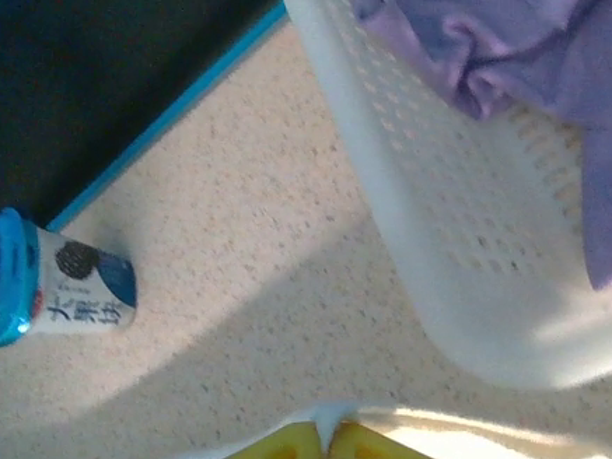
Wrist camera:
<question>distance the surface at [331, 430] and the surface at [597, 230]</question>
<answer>about 7.2 in</answer>
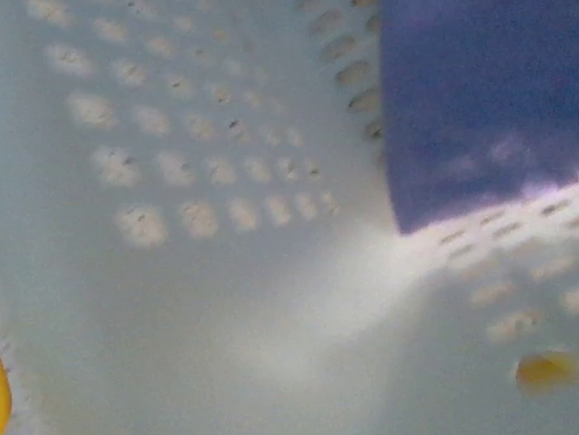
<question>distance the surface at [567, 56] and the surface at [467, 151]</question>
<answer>about 1.1 in</answer>
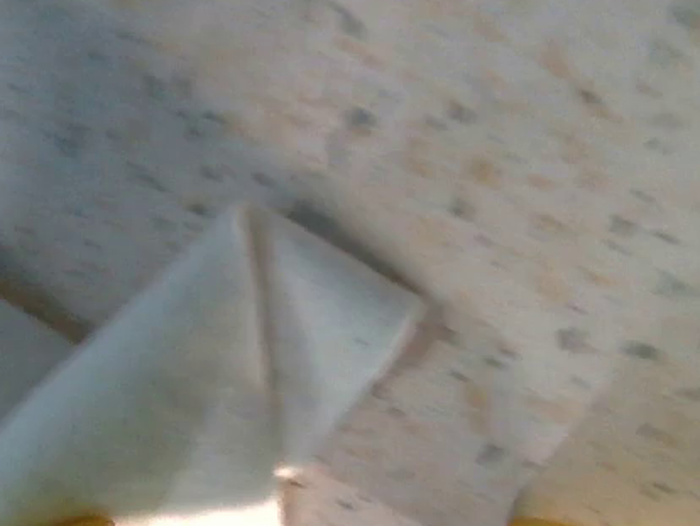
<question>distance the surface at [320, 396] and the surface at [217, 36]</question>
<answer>about 1.9 in</answer>
